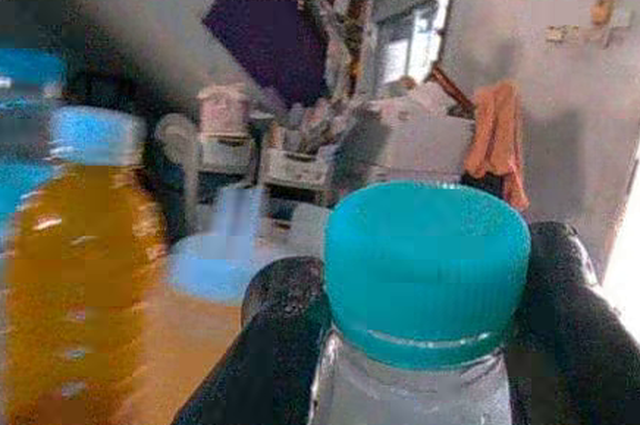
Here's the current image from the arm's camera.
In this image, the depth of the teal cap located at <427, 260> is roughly 0.08 metres.
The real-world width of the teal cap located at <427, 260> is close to 0.03 metres.
